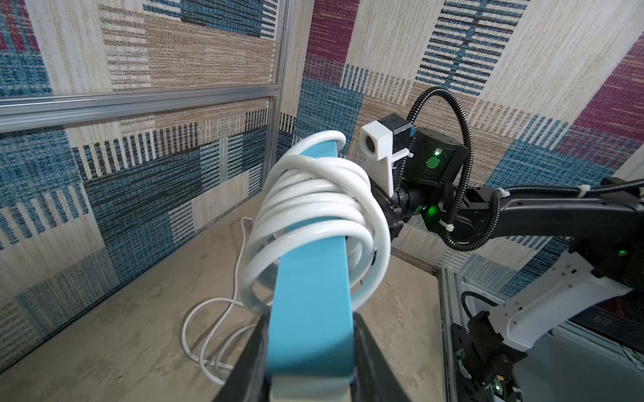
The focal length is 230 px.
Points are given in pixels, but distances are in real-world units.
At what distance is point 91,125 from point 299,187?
43.8 cm

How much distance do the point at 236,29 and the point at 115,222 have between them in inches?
19.44

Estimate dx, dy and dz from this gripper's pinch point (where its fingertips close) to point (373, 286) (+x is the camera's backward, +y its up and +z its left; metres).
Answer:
(-0.032, 0.002, -0.035)

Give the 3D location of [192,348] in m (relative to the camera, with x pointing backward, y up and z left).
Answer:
(-0.441, -0.281, 0.232)

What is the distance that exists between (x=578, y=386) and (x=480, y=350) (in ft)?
1.16

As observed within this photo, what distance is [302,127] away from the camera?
0.81 meters

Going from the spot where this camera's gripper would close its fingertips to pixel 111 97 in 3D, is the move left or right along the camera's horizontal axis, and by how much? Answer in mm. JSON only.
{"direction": "left", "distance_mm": 308}

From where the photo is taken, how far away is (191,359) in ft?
1.39

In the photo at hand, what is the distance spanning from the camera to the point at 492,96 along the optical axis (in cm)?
56.1

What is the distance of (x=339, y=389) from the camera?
0.239 feet

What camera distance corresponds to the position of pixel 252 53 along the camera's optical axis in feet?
2.07

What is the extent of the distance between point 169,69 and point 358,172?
0.49 metres

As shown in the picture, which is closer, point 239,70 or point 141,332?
point 141,332

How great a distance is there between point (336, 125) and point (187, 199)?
0.50m

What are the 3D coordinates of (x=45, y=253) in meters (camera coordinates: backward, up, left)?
(-0.362, -0.088, 0.428)

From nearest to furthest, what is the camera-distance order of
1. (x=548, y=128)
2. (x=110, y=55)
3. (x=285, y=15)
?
1. (x=110, y=55)
2. (x=548, y=128)
3. (x=285, y=15)

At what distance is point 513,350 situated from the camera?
0.43 metres

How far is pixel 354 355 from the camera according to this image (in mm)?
73

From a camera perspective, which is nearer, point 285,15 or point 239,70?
point 239,70

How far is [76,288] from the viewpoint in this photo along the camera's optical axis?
424 millimetres

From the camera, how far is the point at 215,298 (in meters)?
0.53

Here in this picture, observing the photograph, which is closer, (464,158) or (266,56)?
(464,158)

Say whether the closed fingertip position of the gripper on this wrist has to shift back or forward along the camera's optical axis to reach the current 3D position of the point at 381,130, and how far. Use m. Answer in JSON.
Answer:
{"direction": "forward", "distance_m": 0.144}

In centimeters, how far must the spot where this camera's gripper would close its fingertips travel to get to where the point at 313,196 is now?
5.2

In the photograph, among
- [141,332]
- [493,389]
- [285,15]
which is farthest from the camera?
[285,15]

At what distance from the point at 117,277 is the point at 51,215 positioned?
0.20 meters

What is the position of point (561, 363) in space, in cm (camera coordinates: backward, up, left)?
(-59.7, -41.8, -66.3)
